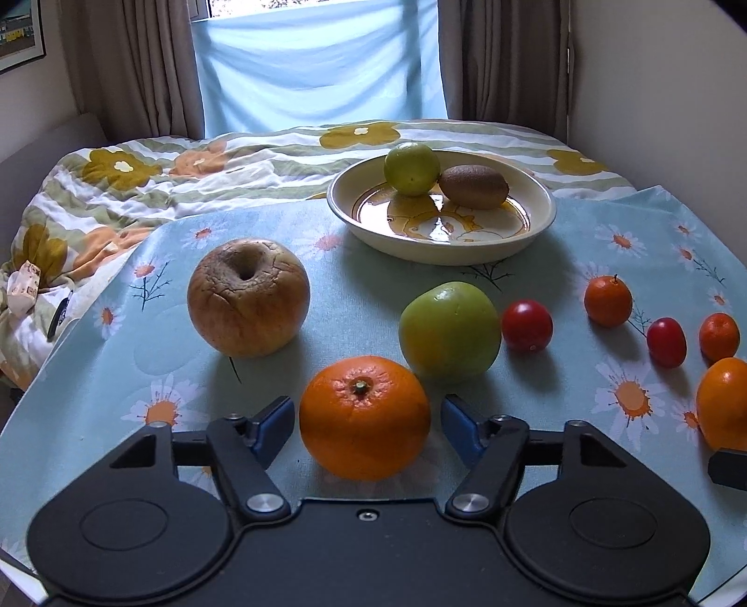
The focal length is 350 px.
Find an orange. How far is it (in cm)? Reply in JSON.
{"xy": [364, 418], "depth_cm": 12.5}
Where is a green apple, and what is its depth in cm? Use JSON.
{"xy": [449, 331], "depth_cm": 16.3}
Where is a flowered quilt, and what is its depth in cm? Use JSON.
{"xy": [140, 186], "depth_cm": 92.1}
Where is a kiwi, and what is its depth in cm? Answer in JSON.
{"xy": [474, 186], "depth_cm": 29.1}
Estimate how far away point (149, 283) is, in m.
0.284
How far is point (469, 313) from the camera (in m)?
0.165
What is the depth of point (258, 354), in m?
0.190
